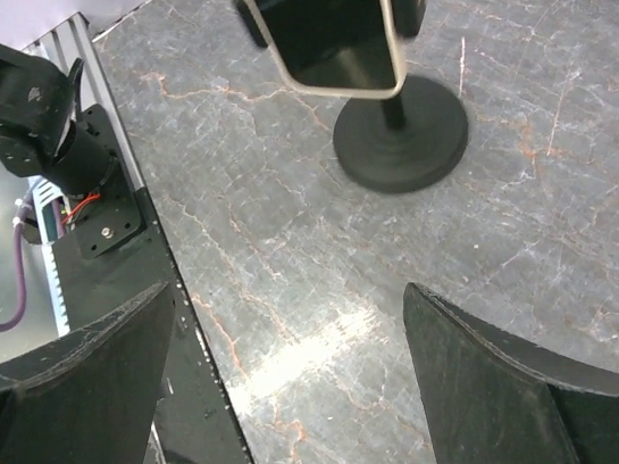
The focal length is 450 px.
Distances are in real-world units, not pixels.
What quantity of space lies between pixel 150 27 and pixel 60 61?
140mm

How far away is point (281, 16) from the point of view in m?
0.23

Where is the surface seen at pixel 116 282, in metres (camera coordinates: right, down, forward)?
(-0.180, 0.047, 0.408)

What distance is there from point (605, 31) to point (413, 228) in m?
0.23

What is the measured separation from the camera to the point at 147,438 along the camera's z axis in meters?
0.12

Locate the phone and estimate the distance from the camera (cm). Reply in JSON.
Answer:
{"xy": [325, 16], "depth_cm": 22.4}

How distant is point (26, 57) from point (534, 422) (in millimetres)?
427

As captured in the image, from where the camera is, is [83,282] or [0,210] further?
[0,210]

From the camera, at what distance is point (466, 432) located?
98mm

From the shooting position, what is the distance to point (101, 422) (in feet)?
0.30

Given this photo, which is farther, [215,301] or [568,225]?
[215,301]

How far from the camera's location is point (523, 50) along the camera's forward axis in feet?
1.27

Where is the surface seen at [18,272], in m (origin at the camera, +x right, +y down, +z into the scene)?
(-0.301, 0.042, 0.446)

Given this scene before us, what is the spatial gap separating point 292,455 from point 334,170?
0.23 meters

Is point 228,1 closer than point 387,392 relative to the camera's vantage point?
No

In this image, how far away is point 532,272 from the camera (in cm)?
31.2

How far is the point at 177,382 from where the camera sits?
0.35 metres

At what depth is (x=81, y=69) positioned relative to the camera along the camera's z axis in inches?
18.47
